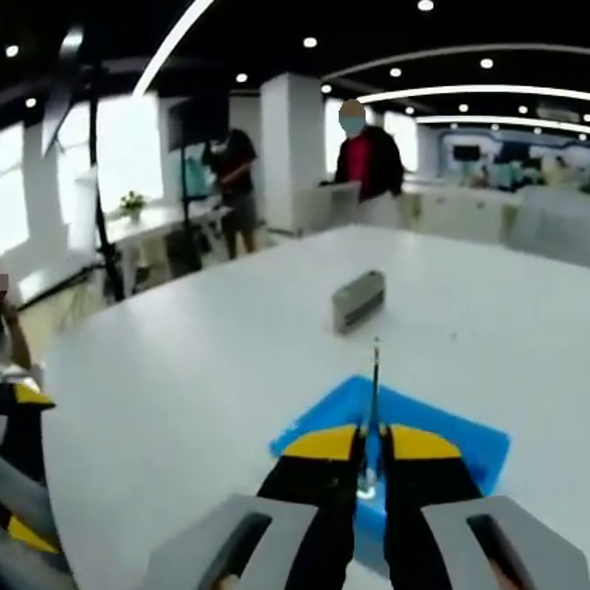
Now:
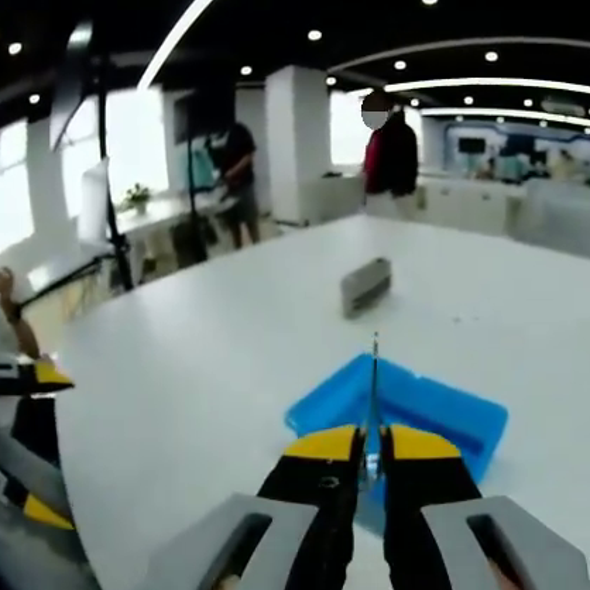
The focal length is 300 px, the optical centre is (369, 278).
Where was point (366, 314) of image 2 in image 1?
[359, 329]
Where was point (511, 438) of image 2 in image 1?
[510, 460]
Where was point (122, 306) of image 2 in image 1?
[112, 318]
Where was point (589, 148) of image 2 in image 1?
[583, 154]
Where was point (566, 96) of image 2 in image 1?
[561, 102]
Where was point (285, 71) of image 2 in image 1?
[281, 78]
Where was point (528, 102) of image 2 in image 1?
[523, 109]
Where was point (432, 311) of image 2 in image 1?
[427, 326]
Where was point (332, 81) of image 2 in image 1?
[327, 89]
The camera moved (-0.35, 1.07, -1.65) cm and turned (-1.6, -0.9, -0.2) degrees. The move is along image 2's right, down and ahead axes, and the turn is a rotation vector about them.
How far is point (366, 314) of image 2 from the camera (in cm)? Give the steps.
In image 1: (359, 329)
Lens distortion: small
With the camera's turn undone = (359, 329) rotated by (1.6, 0.9, 0.2) degrees = (364, 320)
Disparity in y = 320 - 314 = 6 px, too small to triangulate
Estimated depth: about 50.8 cm
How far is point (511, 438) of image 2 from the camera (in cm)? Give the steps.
In image 1: (510, 460)
Lens distortion: too large to triangulate
Estimated depth: about 25.7 cm
